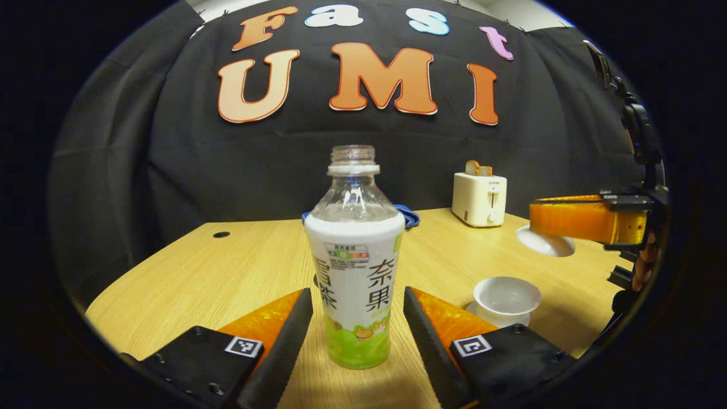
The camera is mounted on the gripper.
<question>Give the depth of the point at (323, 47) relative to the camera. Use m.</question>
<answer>0.488 m.</answer>
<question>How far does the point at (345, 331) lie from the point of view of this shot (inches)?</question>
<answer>5.2 in.</answer>
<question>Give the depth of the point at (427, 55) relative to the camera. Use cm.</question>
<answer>51.6 cm.</answer>
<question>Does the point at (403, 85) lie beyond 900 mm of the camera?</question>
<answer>Nope.</answer>
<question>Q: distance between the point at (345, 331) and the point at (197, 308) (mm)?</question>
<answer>268 mm.</answer>
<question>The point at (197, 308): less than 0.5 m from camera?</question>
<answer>Yep.</answer>
